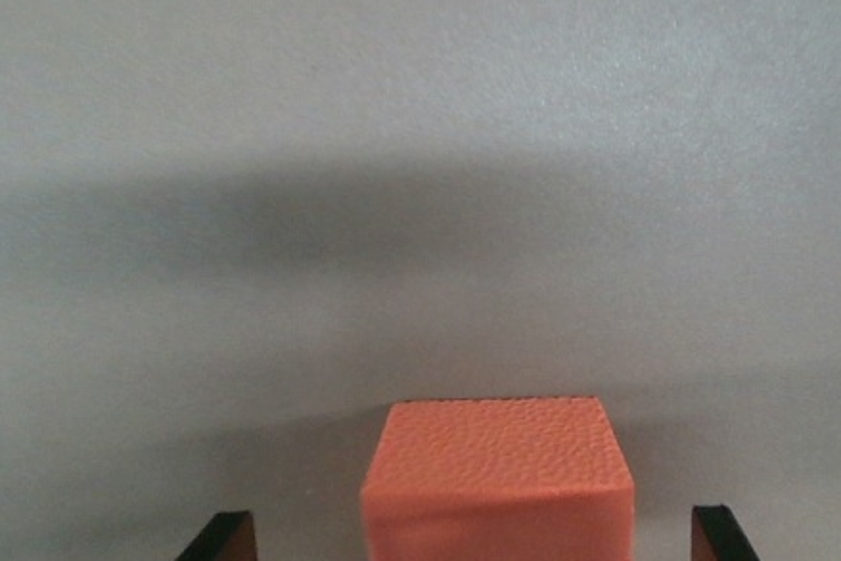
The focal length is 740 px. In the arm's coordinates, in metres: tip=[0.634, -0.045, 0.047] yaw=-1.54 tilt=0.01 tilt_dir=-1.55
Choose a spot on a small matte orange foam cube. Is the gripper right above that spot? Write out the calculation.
Small matte orange foam cube: at (497, 498)
Spot straight below the gripper: (477, 531)
Gap right in the image ≈ 0.004 m
Gap up in the image ≈ 0.013 m
Image right, in the arm's axes = (cos(yaw), sin(yaw)) = (cos(-1.54), sin(-1.54)) = (0.031, -1.000)
Image up, in the arm's axes = (-sin(yaw), cos(yaw)) = (1.000, 0.031)
Move = gap right * image right + gap up * image up = 0.004 * (0.031, -1.000) + 0.013 * (1.000, 0.031) = (0.013, -0.004) m
Goal = tip + move = (0.634, -0.045) + (0.013, -0.004) = (0.647, -0.049) m
Distance to move = sqrt(0.013^2 + (-0.004)^2) = 0.014 m
Lined up (within 0.02 m)? 0.014 < 0.02, so yes
